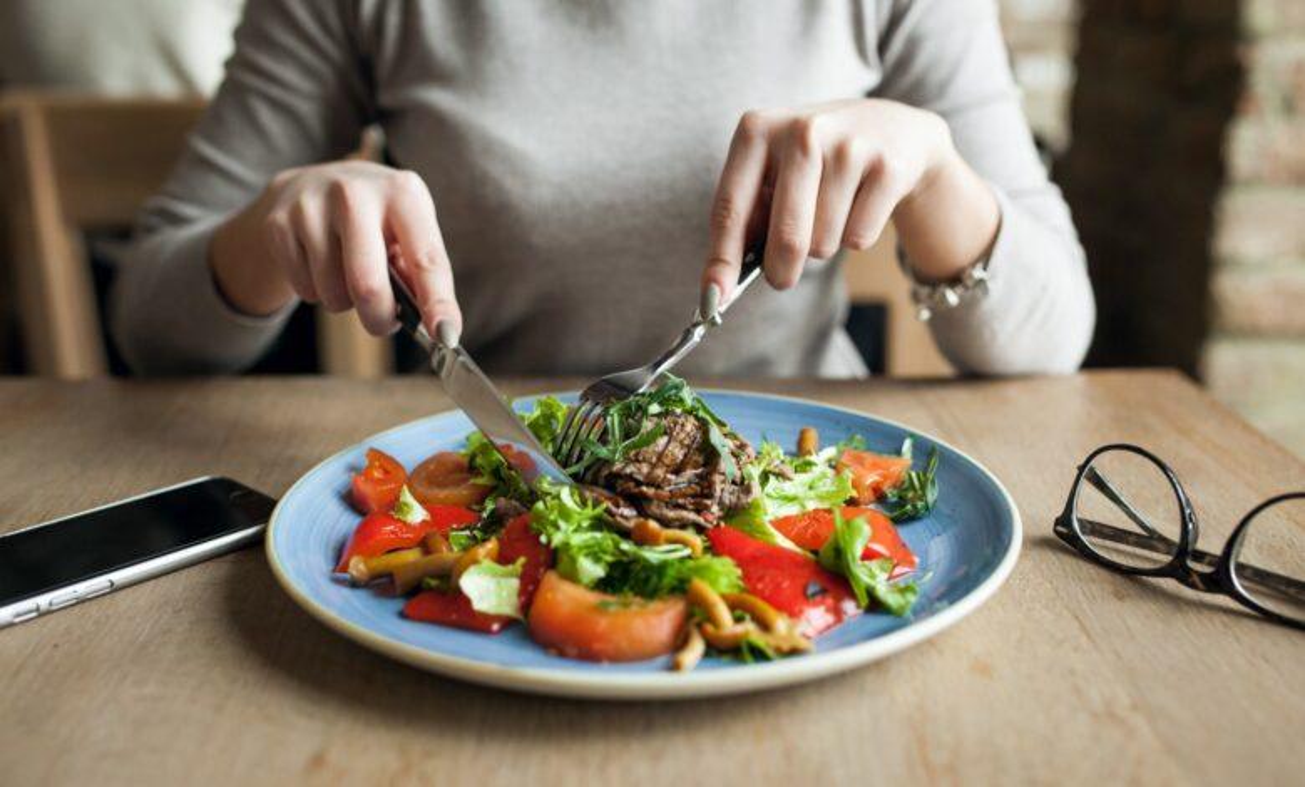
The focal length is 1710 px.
Input: Distance of the knife at [474, 390] from the lens?
(a) 61.8 cm
(b) 31.2 cm
Output: (a)
Input: How far would I have to move to get from the eyeglasses at [1165, 534] to the blue plate at [516, 660] in a straight line?
(a) 53.6 cm
(b) 12.5 cm
(c) 6.0 cm
(d) 25.9 cm
Output: (d)
Input: Could you estimate how far the eyeglasses at [1165, 534] is from the camera?
(a) 30.9 cm
(b) 15.2 cm
(c) 128.6 cm
(d) 63.1 cm
Output: (d)
Input: The fork at [646, 374] and the tomato slice at [603, 622]: which is further from the camera?
(a) the fork
(b) the tomato slice
Output: (a)
Input: I'd like the distance from the camera to the grilled meat slice at [681, 476].
(a) 120.2 cm
(b) 60.8 cm
(c) 237.4 cm
(d) 468.8 cm
Output: (b)
Input: The blue plate at [516, 660] is how far from the camera?
(a) 51.6 cm
(b) 32.3 cm
(c) 20.2 cm
Output: (a)
